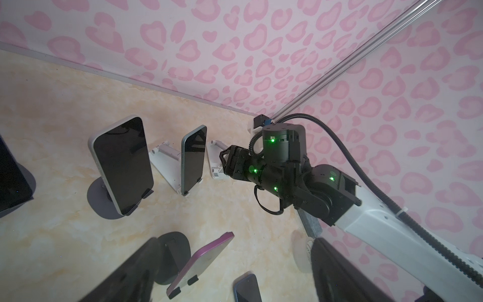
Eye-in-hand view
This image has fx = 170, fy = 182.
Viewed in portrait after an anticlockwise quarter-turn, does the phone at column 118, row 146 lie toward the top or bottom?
bottom
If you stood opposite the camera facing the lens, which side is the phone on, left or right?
right
